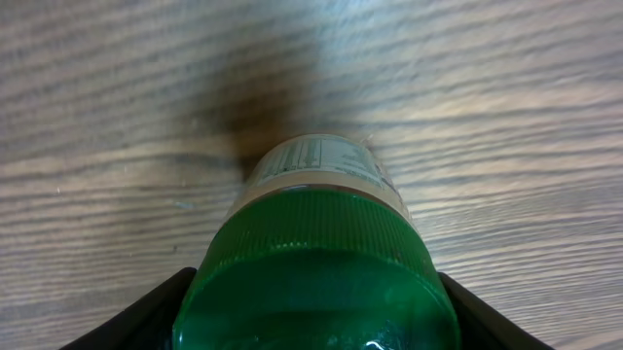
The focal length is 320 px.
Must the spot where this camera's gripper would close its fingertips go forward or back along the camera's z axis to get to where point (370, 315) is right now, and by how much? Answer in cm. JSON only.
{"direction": "back", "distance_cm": 2.8}

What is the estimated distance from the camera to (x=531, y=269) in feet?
0.58

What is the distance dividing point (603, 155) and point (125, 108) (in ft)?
0.74

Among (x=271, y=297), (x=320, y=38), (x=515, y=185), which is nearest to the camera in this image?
(x=271, y=297)

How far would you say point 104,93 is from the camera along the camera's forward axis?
0.430 ft

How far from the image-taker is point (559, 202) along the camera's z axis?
16.4cm

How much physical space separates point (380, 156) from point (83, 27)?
13.3 centimetres

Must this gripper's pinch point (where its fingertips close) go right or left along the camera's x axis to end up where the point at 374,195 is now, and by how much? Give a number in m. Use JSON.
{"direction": "right", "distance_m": 0.018}

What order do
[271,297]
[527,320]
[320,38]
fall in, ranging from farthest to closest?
[527,320] > [320,38] > [271,297]

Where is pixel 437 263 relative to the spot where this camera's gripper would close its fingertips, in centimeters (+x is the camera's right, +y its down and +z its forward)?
(6.9, 1.4, 7.6)

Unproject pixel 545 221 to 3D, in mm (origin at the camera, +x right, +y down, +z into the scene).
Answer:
(124, 24, 167)

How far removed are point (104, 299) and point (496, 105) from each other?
21.9 cm

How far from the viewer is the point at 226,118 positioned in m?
0.14

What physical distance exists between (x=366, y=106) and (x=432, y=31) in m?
0.04

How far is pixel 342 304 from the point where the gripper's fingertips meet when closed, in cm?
3.1

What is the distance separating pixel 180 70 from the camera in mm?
130

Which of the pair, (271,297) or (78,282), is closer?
(271,297)

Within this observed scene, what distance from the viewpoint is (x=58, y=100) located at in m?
0.13

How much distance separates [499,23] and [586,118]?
6.5 cm

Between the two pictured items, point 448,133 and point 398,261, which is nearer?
point 398,261

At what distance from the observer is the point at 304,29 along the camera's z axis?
12.8 cm

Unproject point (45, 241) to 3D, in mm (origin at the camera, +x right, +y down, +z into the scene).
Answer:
(-130, 32, 152)

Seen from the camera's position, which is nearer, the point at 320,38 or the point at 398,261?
the point at 398,261

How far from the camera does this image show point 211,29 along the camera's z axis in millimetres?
126

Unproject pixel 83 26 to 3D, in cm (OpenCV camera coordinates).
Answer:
(-9.0, -5.8, 12.2)

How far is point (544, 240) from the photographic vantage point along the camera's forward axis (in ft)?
0.56

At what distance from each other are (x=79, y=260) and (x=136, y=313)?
4.82 inches
